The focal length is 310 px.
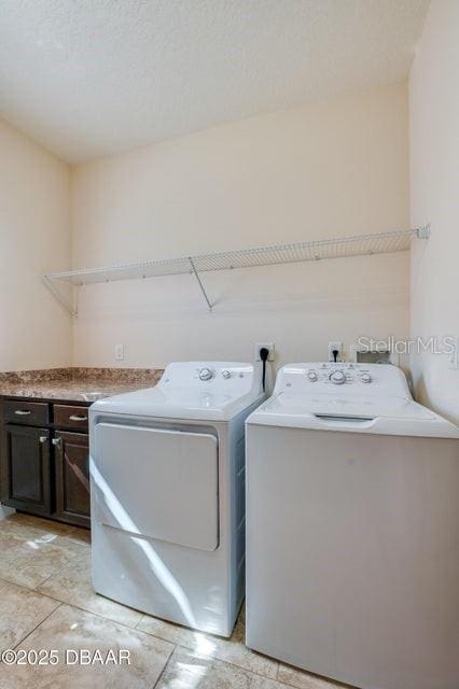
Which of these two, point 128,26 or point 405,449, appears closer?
point 405,449

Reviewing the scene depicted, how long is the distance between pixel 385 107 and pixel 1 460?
10.1 ft

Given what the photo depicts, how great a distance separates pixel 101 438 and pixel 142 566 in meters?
0.54

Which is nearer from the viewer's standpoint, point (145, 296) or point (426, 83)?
point (426, 83)

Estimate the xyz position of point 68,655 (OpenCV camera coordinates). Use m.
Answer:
(-0.58, 1.11, 1.11)

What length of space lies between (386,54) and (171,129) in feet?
4.31

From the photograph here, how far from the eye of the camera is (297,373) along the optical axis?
158 cm

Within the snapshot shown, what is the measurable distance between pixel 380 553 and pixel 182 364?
4.16 ft

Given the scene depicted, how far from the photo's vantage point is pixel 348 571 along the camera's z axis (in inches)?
38.1

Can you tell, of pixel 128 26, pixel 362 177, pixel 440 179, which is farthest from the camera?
pixel 362 177

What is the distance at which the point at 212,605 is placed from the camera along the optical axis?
1.16 m

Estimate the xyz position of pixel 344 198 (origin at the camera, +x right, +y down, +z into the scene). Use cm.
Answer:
(67, -86, 182)

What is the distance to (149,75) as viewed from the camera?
172cm

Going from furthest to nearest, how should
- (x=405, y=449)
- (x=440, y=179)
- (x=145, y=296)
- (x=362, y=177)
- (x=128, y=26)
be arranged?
(x=145, y=296), (x=362, y=177), (x=128, y=26), (x=440, y=179), (x=405, y=449)

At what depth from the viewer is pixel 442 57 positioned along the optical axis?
3.90 feet

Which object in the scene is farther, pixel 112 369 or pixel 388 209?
pixel 112 369

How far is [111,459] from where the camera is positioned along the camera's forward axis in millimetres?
1292

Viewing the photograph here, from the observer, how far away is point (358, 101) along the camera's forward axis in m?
1.80

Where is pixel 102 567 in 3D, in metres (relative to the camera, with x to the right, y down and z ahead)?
(-0.55, 0.97, 1.35)

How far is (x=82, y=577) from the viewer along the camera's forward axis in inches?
58.8

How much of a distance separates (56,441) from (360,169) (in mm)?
2321

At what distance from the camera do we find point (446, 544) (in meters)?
0.90

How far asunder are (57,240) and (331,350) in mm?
2242
